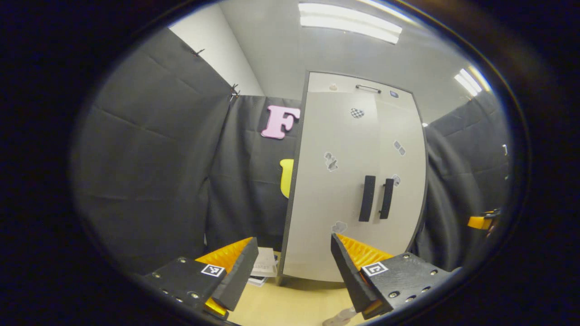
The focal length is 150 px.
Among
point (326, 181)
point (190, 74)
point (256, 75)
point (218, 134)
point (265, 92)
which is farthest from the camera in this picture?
point (265, 92)

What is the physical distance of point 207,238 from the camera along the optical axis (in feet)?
2.742

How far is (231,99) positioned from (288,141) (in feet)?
2.371

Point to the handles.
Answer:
(367, 199)

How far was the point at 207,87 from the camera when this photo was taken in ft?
2.671

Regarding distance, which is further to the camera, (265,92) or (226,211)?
(265,92)

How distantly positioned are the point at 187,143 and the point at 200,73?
60.9 centimetres

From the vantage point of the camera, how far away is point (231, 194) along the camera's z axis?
3.086 ft

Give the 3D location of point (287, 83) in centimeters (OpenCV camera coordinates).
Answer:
(-5.6, -180.1, 236.6)

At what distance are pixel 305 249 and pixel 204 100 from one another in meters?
1.168

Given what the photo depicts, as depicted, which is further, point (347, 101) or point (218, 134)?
point (218, 134)

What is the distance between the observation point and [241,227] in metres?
0.898

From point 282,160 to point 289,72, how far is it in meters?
2.063

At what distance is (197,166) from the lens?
0.835m

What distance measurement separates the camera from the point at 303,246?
42.6 cm

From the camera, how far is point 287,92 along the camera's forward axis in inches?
106.06

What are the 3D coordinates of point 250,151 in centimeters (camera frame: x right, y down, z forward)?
(-28.8, -11.8, 103.4)

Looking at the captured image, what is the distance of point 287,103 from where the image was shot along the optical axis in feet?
3.833
